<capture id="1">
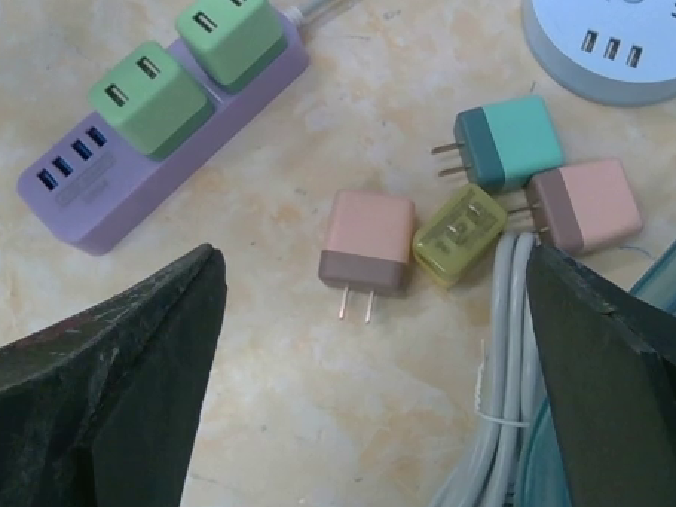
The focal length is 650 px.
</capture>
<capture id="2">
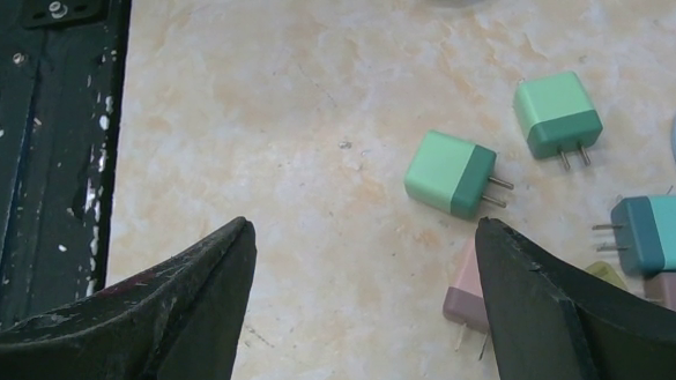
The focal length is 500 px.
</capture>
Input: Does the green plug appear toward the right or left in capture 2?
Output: right
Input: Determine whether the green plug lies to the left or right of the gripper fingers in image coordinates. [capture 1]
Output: left
